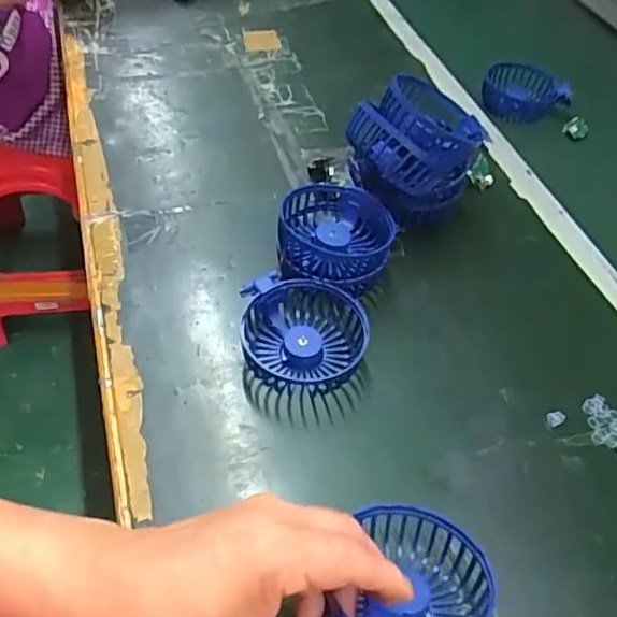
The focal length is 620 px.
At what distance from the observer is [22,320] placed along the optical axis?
1206 millimetres

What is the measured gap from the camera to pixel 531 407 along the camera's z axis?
0.432 m

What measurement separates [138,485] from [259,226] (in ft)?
0.781

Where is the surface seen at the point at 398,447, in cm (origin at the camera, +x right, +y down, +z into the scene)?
(6.0, 9.2, 40.8)

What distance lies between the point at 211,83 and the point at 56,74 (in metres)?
0.357

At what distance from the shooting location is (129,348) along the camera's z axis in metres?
0.444

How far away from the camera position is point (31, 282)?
3.712 feet

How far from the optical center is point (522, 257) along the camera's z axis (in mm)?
531

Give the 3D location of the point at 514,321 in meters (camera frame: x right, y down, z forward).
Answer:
(0.162, 0.011, 0.484)

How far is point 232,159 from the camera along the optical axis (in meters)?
0.579

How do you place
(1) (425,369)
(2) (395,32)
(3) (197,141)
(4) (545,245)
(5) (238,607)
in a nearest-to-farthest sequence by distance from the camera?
1. (5) (238,607)
2. (1) (425,369)
3. (4) (545,245)
4. (3) (197,141)
5. (2) (395,32)

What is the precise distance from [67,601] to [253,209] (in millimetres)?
355

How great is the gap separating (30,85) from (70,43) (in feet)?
0.871

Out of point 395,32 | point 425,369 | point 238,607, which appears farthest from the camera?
point 395,32

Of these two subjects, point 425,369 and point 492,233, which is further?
point 492,233

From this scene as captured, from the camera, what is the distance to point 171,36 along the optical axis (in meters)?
0.717

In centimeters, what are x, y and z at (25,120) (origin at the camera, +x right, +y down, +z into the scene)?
(-41.0, -27.1, 89.0)

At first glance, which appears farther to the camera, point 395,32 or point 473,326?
point 395,32

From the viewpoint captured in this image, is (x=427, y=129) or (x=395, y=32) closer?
(x=427, y=129)

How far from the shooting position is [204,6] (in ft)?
2.523

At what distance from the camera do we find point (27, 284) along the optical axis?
113.1 centimetres

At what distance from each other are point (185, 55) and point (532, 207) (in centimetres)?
40.9

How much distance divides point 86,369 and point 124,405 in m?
0.831
